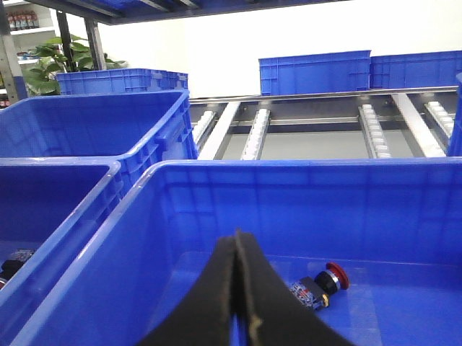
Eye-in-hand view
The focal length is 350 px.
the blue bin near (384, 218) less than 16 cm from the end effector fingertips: nope
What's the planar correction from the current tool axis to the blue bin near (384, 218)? right by 19.5 cm; down by 15.5 cm
